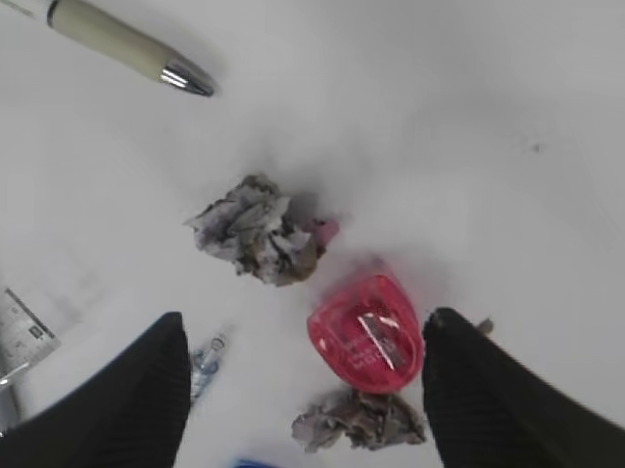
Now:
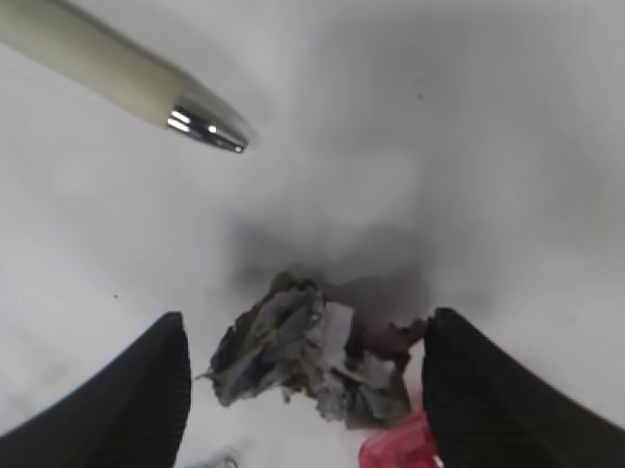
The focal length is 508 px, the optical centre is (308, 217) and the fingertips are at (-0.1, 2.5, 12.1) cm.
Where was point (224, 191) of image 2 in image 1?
[201, 123]
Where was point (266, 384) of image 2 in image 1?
[227, 245]
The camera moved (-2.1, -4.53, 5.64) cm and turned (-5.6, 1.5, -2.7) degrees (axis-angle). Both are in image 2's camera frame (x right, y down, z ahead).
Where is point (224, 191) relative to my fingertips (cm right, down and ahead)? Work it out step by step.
In image 1: (201, 123)
Lens distortion: small
With the camera's turn undone = (201, 123) rotated by (5.6, -1.5, 2.7) degrees = (190, 64)
Disparity in y = 64 - 191 = -127 px
Pixels from centre = 64 - 217 = -153 px
Depth = (focal length * move down - pixels from centre * move ahead) / disparity = (508 * (-4.53) - (-153) * 5.64) / (-127) = (-2301.24 - (-862.92)) / (-127) = -1438.32 / (-127) = 11.3 cm
Right of the camera = (x - centre x) * depth / focal length = (224 - 308) * 11.3 / 508 = -1.9 cm
Down from the camera = (y - centre y) * depth / focal length = (191 - 217) * 11.3 / 508 = -0.6 cm
From the fingertips = (right, down, depth) - fingertips = (-1.9, -0.6, 11.3) - (-0.1, 2.5, 12.1) = (-1.8, -3.1, -0.8) cm
Is that point where the fingertips would close? no
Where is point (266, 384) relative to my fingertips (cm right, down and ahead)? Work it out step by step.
In image 1: (227, 245)
Lens distortion: small
With the camera's turn undone = (227, 245) rotated by (5.6, -1.5, 2.7) degrees = (213, 191)
Disparity in y = 191 - 384 = -193 px
Pixels from centre = 191 - 217 = -26 px
Depth = (focal length * move down - pixels from centre * move ahead) / disparity = (508 * (-4.53) - (-26) * 5.64) / (-193) = (-2301.24 - (-146.64)) / (-193) = -2154.6 / (-193) = 11.2 cm
Right of the camera = (x - centre x) * depth / focal length = (266 - 308) * 11.2 / 508 = -0.9 cm
Down from the camera = (y - centre y) * depth / focal length = (384 - 217) * 11.2 / 508 = 3.7 cm
From the fingertips = (right, down, depth) - fingertips = (-0.9, 3.7, 11.2) - (-0.1, 2.5, 12.1) = (-0.8, 1.2, -0.9) cm
Is that point where the fingertips would close? yes
